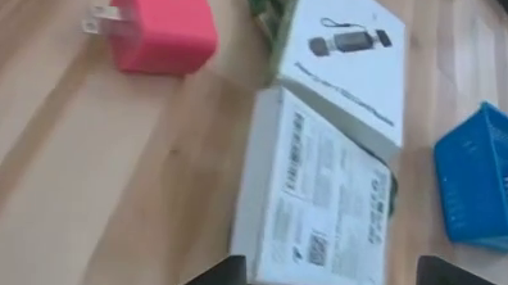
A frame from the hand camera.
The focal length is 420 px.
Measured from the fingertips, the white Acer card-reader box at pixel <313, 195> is 89 millimetres away.
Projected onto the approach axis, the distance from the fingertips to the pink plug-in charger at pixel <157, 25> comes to 98 millimetres.
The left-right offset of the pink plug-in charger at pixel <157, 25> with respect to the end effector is 69 millimetres left.
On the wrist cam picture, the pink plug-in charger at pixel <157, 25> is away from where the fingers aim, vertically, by 63 millimetres up.
